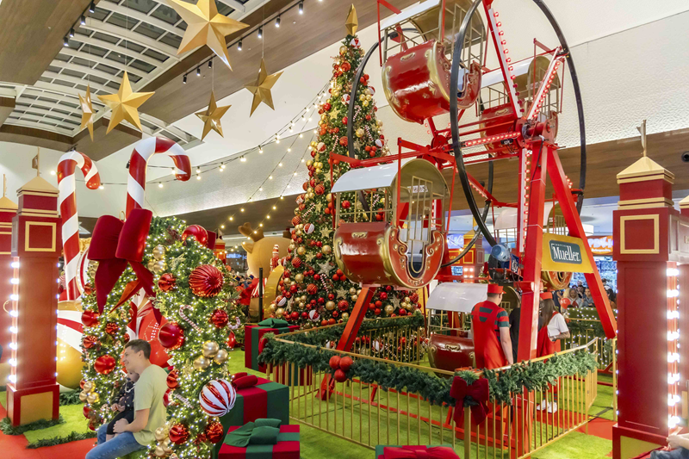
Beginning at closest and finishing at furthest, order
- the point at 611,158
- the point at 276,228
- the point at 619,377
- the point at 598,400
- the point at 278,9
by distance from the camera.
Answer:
the point at 619,377 < the point at 598,400 < the point at 611,158 < the point at 278,9 < the point at 276,228

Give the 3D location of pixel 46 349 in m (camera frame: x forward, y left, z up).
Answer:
(5.03, 3.45, -1.39)

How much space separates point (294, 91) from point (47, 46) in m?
5.46

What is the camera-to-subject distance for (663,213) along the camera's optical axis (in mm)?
3703

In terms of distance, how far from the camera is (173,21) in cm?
980

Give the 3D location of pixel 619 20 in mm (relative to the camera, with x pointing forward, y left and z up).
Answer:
(6961, -4405, 3351)

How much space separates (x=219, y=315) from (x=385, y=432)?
2.49 m

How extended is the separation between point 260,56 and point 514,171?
625cm

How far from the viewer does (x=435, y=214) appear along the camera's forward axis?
544cm

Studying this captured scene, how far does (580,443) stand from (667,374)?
127 centimetres

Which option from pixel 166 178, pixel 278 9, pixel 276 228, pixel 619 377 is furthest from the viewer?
pixel 166 178

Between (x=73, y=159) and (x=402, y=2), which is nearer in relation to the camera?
(x=73, y=159)

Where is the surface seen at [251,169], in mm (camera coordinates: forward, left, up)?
(14539, 3096, 2016)

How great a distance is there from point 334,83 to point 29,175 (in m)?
15.4

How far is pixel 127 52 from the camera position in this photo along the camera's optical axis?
36.7 feet

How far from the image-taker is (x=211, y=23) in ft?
17.3

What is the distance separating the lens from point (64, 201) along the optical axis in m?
5.90

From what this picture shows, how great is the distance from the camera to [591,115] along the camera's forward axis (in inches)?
289

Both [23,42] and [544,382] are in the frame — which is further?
[23,42]

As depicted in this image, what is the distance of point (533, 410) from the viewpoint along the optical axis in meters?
3.83

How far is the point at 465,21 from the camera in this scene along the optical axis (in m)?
3.84

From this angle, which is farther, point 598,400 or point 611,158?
point 611,158

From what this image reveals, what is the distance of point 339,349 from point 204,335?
2.55 meters
